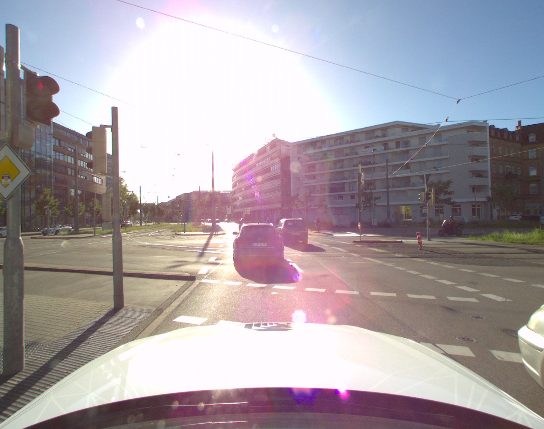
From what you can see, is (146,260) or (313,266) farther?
(146,260)

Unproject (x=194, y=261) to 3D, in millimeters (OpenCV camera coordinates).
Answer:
(-3090, 1849, 11336)

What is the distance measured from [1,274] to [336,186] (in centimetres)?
6672

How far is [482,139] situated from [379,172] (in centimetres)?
1846

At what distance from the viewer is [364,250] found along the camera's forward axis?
1424cm

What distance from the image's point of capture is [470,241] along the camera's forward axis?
1829 cm

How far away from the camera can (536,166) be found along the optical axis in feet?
199

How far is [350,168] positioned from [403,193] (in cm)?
1289

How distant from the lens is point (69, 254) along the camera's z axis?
15010mm

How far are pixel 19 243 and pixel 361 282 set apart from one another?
29.3 m

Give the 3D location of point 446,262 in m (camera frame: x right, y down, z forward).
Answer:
(6.10, 1.67, 10.23)

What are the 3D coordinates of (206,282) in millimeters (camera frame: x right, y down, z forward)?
(-1627, 1663, 7110)

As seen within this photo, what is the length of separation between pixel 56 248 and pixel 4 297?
16.2 metres

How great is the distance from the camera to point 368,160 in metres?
66.0

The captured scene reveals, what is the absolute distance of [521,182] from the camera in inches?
2386

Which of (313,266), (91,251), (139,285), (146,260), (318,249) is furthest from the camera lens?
(91,251)

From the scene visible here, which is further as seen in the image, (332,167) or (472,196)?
(332,167)

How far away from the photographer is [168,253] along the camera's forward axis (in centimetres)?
1482

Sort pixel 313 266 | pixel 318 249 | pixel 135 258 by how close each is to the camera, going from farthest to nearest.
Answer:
1. pixel 318 249
2. pixel 135 258
3. pixel 313 266

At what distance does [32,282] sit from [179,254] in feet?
22.3

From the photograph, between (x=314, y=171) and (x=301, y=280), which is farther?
(x=314, y=171)

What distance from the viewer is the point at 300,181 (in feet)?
248

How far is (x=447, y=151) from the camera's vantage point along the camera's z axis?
185ft
